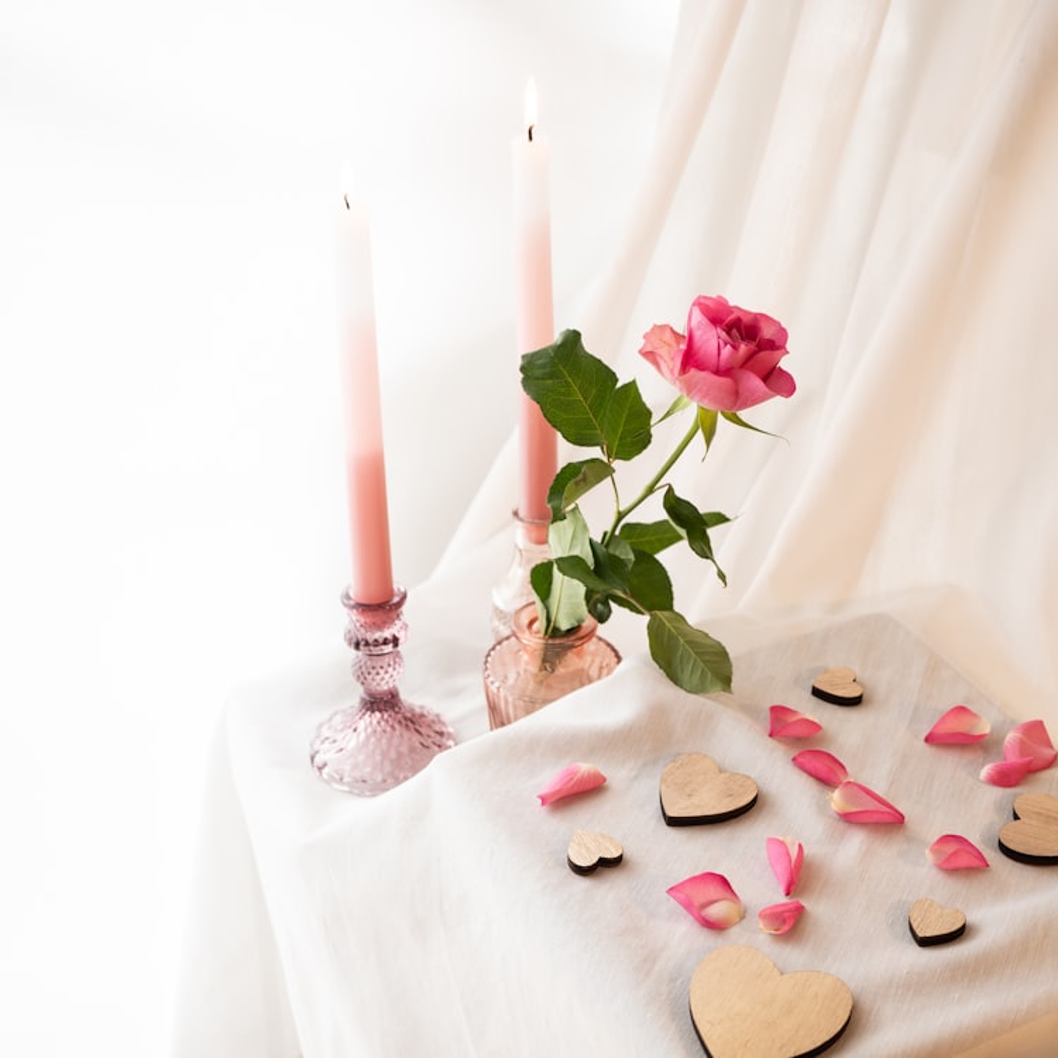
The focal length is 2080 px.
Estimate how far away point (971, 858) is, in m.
1.01
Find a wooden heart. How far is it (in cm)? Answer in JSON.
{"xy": [1050, 832], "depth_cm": 102.5}
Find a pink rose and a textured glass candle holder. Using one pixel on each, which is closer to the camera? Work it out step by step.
Pink rose: pixel (722, 356), depth: about 101.8 cm
Textured glass candle holder: pixel (378, 711), depth: about 117.6 cm
Comparison: 101.8 < 117.6
Answer: pink rose
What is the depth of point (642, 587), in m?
1.09
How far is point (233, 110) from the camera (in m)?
1.36
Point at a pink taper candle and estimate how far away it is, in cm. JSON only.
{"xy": [535, 303], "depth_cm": 111.7}
